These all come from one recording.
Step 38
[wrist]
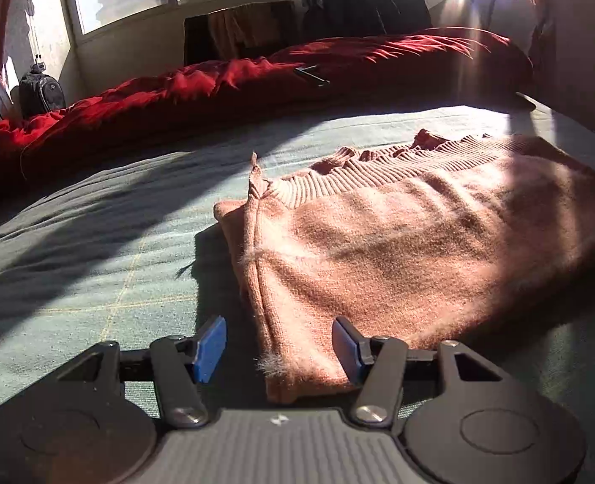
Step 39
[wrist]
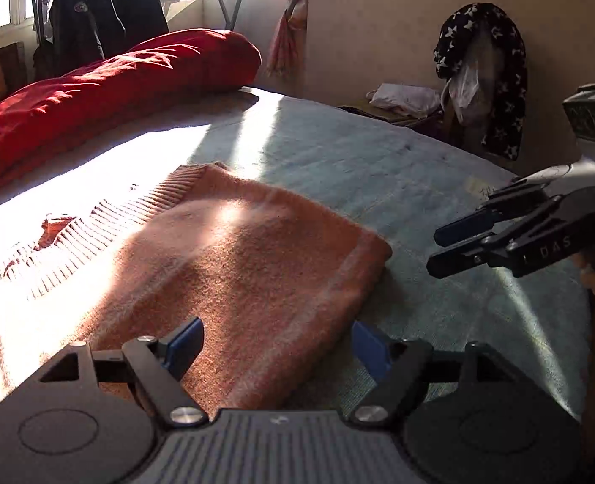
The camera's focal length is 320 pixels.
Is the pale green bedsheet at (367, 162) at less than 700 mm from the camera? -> Yes.
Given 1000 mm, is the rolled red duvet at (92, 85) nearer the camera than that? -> Yes.
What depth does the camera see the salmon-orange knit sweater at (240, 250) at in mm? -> 224
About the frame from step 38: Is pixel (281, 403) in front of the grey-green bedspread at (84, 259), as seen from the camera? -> Yes.
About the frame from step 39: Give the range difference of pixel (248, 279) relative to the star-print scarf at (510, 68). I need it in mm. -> -580
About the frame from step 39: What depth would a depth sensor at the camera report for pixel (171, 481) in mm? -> 39
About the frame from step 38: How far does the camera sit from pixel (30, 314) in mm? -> 244
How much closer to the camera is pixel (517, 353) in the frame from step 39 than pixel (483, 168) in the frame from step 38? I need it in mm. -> 127
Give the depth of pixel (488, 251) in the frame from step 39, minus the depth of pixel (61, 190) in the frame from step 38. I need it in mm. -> -374
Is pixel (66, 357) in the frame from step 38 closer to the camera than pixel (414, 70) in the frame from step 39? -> Yes.
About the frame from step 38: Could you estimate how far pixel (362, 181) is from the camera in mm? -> 324
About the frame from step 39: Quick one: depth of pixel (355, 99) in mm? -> 1606
